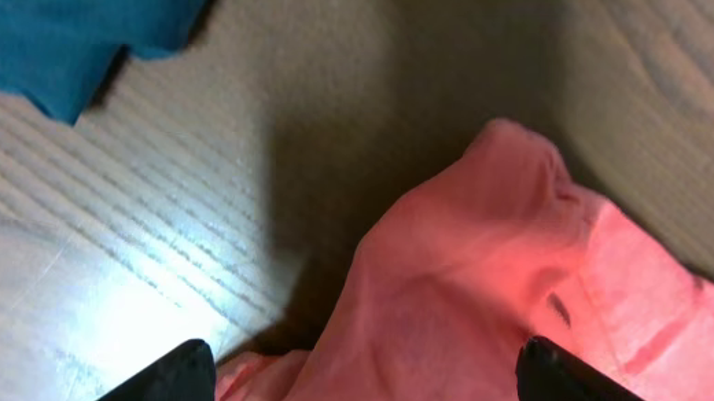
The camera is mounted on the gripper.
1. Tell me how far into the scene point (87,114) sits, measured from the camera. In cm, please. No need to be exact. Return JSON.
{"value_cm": 16}
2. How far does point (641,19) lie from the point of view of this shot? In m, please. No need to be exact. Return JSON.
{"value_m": 0.18}
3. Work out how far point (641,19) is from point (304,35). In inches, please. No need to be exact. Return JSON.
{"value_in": 6}
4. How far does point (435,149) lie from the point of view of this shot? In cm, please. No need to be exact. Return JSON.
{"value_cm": 18}
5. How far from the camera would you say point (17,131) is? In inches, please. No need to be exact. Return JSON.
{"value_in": 6}
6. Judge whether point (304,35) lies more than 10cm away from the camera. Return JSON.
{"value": true}
